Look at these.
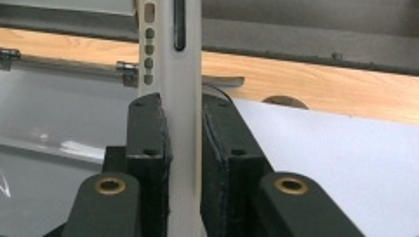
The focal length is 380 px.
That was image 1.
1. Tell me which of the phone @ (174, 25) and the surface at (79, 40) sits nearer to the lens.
The phone @ (174, 25)
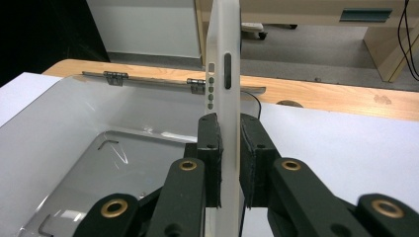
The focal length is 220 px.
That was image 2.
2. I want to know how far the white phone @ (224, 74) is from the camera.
8.3 centimetres
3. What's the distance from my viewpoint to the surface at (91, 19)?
119.7 centimetres
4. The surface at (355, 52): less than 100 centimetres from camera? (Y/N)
N
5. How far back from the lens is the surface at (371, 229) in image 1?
28.2 centimetres
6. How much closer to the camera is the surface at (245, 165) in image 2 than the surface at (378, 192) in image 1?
22.1 centimetres
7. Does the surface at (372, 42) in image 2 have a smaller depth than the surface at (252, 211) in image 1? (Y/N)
N
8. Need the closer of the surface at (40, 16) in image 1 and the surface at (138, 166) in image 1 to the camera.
The surface at (138, 166) in image 1
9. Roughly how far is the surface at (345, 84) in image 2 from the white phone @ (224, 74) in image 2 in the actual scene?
145.5 centimetres
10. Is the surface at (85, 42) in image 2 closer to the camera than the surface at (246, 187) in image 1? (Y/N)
N
